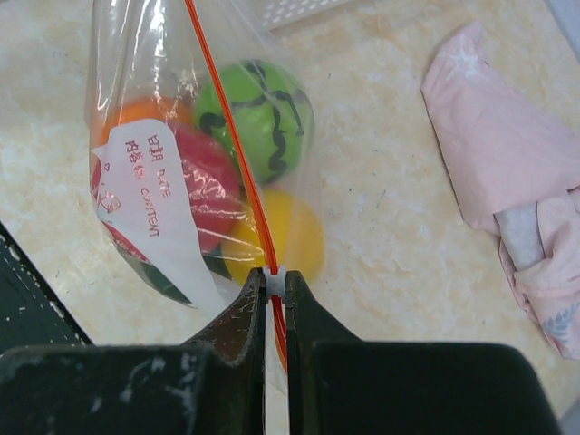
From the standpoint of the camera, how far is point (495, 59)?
18.14 inches

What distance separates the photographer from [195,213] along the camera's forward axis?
16.7cm

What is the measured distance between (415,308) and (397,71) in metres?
0.28

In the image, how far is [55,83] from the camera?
1.111 ft

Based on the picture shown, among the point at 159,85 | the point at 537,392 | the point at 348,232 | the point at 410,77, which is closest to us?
the point at 537,392

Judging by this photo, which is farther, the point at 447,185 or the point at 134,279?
the point at 447,185

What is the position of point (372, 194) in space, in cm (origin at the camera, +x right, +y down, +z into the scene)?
(9.6, -3.0, 40.9)

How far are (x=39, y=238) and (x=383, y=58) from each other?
41.6cm

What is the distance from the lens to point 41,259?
0.33 metres

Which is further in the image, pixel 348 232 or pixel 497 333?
pixel 497 333

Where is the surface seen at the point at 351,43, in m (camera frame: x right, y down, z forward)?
(0.072, -0.208, 0.414)

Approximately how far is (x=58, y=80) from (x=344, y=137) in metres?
0.30

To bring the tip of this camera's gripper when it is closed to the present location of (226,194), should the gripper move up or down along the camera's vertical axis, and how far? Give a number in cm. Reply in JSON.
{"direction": "up", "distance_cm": 3.3}

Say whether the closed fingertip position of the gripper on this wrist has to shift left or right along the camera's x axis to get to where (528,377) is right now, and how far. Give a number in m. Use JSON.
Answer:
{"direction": "right", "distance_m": 0.026}

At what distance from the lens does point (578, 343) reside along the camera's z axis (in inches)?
16.54

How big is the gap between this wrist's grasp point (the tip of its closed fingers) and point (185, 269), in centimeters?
4.7

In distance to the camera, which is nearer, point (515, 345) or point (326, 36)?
point (326, 36)

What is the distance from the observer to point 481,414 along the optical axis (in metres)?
0.03

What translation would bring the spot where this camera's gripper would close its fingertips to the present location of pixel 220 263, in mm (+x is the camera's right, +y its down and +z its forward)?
(-29, 0, 18)

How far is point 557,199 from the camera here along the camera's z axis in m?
0.40

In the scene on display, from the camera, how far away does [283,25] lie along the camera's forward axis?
393 millimetres

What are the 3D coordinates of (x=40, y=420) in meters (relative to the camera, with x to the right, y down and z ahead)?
(-0.021, 0.017, 0.029)

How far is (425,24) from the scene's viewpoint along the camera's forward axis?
1.439ft

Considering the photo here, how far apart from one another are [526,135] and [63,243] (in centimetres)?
49.3

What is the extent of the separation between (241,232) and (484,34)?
1.548 feet

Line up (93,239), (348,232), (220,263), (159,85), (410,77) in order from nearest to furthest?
(220,263)
(159,85)
(93,239)
(348,232)
(410,77)

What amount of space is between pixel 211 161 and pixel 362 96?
293 millimetres
